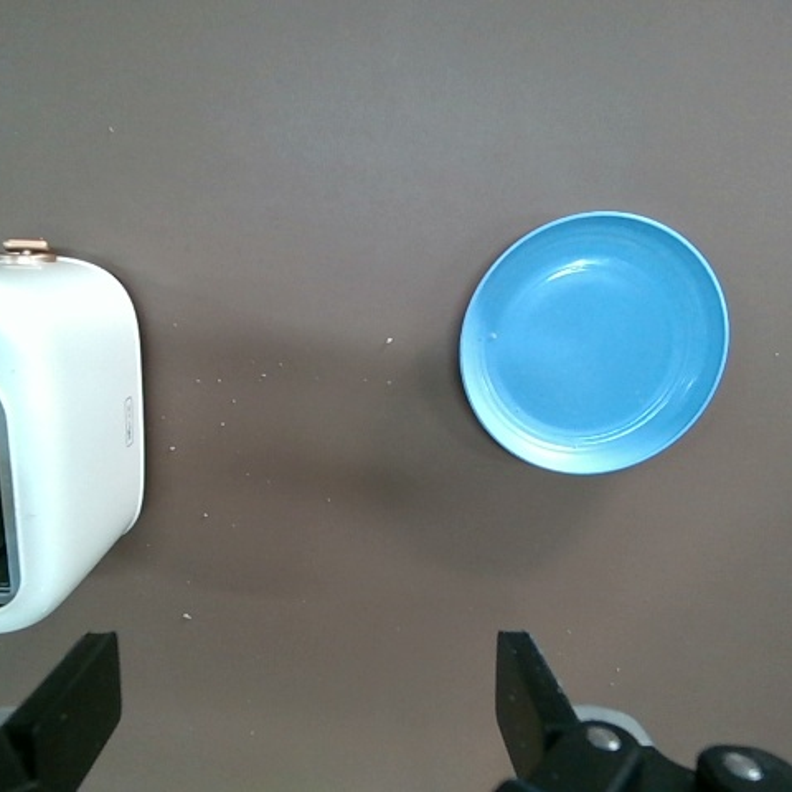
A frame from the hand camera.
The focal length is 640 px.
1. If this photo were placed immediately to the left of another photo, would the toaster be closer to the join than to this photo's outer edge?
no
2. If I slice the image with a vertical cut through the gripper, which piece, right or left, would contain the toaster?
left
